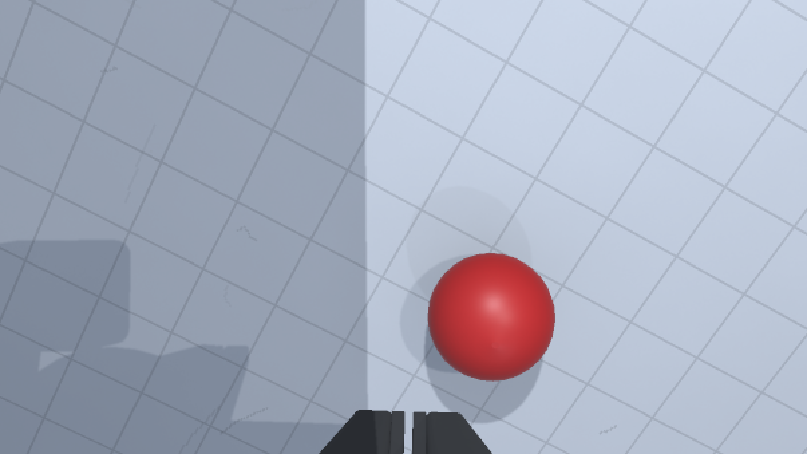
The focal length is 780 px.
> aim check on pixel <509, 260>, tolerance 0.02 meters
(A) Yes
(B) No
B
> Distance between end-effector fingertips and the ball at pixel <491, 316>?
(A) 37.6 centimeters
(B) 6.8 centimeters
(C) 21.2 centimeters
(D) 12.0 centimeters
D
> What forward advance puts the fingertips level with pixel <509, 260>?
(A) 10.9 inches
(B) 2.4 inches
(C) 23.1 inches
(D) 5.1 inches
D
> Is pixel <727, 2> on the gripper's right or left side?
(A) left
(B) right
B
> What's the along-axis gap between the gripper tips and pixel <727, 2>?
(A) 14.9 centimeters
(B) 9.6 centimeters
A
